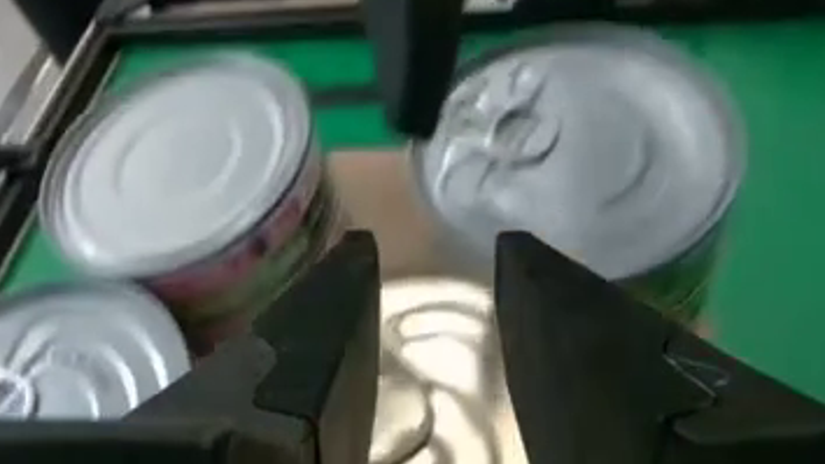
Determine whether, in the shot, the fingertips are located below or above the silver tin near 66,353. above
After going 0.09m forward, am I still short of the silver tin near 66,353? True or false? false
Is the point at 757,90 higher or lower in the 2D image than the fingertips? higher
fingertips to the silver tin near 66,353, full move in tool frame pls 8.7cm left; 6.2cm down; 6.1cm forward
